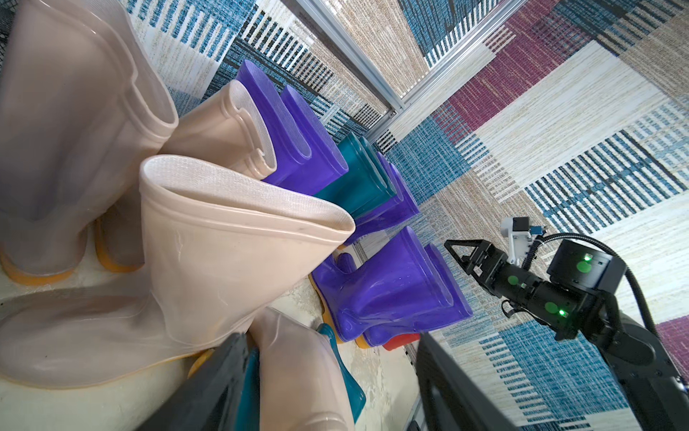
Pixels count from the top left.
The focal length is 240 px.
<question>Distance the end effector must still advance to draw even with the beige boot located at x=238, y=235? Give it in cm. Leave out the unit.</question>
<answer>8.2</answer>
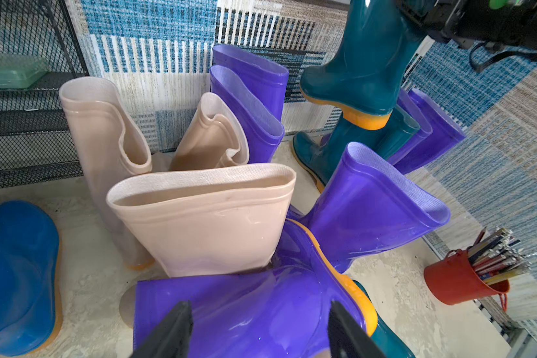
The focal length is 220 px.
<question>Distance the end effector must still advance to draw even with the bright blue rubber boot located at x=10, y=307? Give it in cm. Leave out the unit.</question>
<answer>9.0</answer>
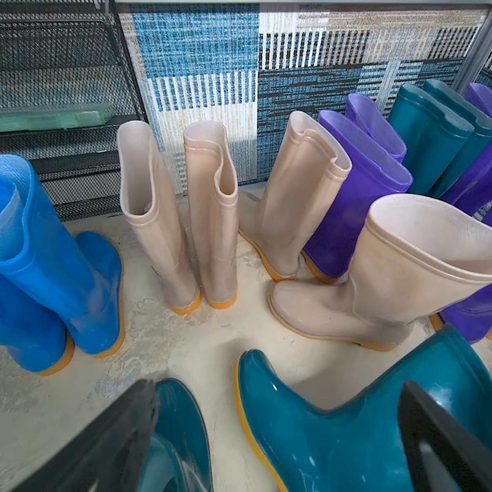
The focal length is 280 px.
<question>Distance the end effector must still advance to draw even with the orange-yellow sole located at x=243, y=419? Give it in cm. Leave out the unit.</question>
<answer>16.3</answer>
